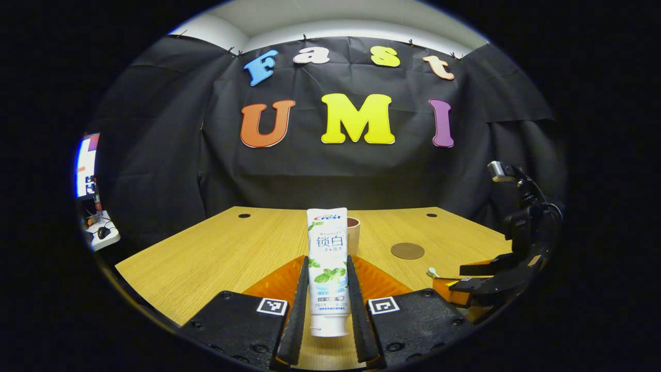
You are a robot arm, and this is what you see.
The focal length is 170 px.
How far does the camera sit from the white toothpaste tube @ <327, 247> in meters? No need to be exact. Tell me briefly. 0.12 m.
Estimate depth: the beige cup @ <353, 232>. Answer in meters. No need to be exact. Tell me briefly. Estimated at 0.31 m.
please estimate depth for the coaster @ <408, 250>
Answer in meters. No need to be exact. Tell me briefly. About 0.35 m.
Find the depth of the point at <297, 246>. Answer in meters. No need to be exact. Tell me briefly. Around 0.38 m.
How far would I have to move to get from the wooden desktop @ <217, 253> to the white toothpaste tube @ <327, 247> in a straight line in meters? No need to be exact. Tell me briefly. Estimated: 0.33 m.
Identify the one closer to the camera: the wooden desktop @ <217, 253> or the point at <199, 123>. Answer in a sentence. The closer one is the wooden desktop @ <217, 253>.
